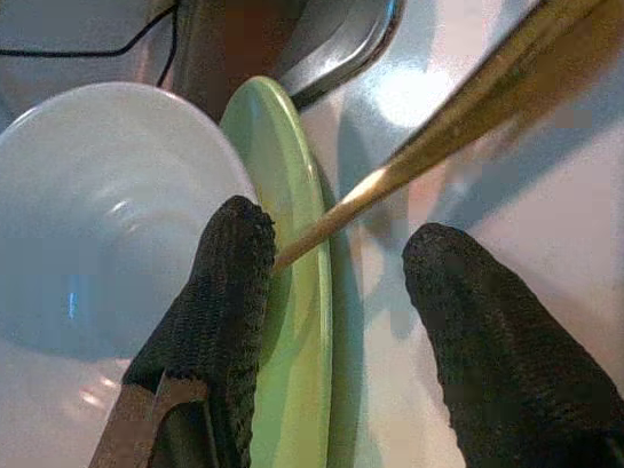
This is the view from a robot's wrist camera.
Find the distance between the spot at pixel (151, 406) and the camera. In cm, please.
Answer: 6.0 cm
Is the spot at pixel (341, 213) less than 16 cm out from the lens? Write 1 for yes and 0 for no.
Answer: 1
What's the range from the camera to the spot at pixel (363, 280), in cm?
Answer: 14.0 cm
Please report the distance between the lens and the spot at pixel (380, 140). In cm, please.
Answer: 14.9 cm
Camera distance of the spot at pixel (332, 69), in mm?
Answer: 171 mm
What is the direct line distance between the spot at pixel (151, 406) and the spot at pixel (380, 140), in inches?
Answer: 4.4 in
